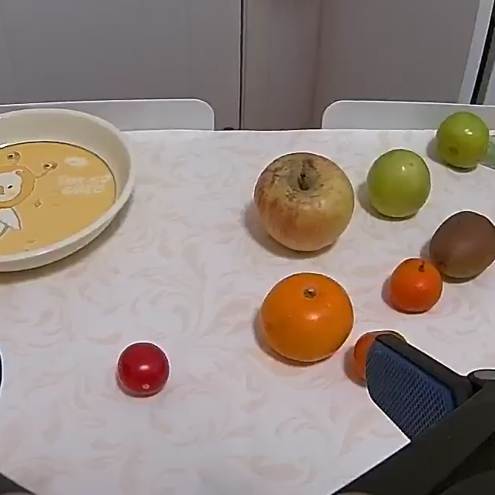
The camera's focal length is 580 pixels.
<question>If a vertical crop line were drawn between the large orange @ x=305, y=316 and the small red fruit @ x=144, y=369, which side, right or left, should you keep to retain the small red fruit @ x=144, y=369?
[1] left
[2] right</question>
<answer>[1] left</answer>
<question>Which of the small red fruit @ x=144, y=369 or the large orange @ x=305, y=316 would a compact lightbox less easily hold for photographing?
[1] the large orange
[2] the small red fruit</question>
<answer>[1] the large orange</answer>
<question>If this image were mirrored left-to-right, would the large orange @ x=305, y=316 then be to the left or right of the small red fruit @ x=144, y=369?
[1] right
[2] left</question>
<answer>[2] left</answer>
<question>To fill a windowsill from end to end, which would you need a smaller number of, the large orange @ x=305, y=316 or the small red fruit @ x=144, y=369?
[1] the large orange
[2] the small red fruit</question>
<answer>[1] the large orange</answer>
